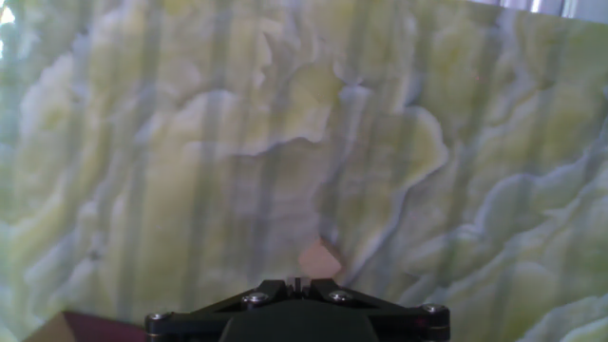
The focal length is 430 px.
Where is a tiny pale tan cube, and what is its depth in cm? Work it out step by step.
Position in the image: (319, 257)
Endpoints: (307, 249), (334, 275)
Apparent span = √((334 − 307)² + (275 − 249)²) = 37 px
Actual span ≈ 2.4 cm
Distance = focal length × actual span ÷ apparent span = 430 × 2.4 ÷ 37 = 27.9 cm
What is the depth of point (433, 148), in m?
0.266
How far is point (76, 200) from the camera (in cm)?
26.7
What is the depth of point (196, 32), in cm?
25.4
